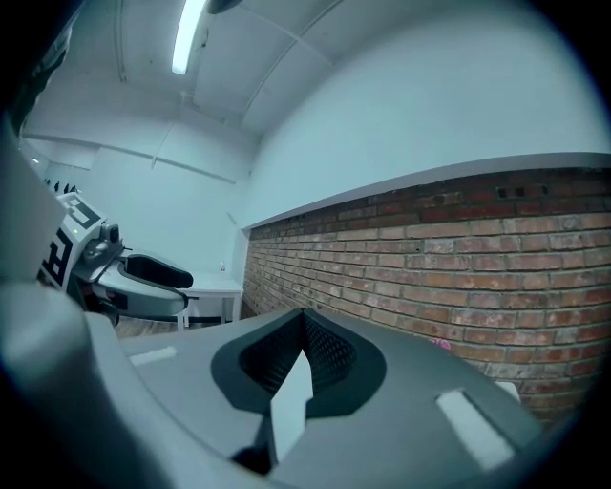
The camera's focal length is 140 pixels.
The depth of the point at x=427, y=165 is 35 cm.
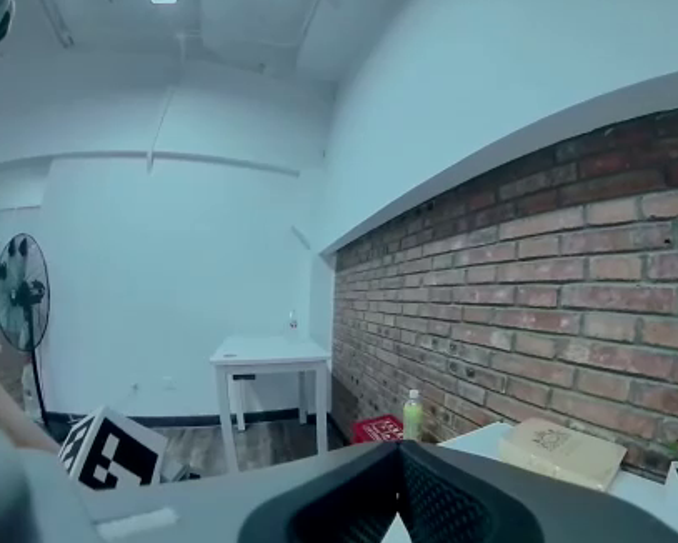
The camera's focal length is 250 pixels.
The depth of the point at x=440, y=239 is 86 cm.
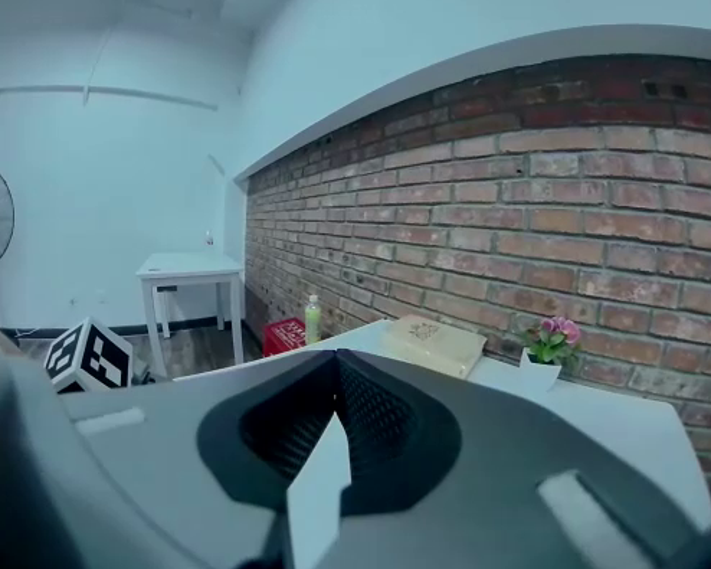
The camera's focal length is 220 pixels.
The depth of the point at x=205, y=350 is 158 cm.
